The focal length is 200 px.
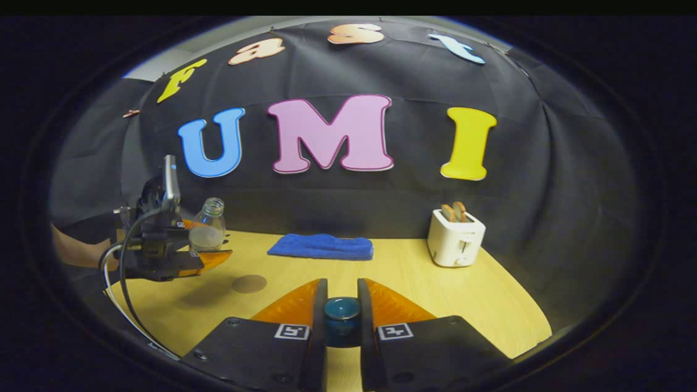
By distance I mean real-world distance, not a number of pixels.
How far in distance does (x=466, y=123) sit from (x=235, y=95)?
2.718 ft

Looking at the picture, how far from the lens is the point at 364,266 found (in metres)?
0.559

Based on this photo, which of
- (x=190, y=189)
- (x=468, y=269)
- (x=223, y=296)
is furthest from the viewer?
(x=190, y=189)

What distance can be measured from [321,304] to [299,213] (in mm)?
619

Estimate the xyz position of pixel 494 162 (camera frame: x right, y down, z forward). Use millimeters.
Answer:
(510, -146, 544)

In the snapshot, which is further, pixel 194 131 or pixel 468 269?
pixel 194 131

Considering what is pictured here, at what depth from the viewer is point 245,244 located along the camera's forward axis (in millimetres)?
710

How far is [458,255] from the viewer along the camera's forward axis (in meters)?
0.482

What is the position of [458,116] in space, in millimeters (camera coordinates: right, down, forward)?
(358, -298, 524)

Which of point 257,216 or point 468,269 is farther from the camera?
point 257,216

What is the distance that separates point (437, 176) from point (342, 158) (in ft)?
1.037

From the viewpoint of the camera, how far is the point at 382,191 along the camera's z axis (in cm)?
64.0

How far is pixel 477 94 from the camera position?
0.489 metres

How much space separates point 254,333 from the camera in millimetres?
55

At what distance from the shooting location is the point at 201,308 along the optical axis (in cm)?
32.0

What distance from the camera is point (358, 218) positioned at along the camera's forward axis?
0.682 metres

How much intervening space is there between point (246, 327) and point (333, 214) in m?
0.626

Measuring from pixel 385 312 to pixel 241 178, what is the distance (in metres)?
0.723

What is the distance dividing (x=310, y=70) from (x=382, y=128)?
34.7 cm

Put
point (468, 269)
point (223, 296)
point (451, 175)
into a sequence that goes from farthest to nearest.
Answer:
point (451, 175) > point (468, 269) > point (223, 296)

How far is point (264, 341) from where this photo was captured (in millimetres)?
51

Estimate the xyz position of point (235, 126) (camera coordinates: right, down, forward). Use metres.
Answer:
(-0.406, -0.299, 0.596)

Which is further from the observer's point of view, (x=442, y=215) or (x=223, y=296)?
(x=442, y=215)
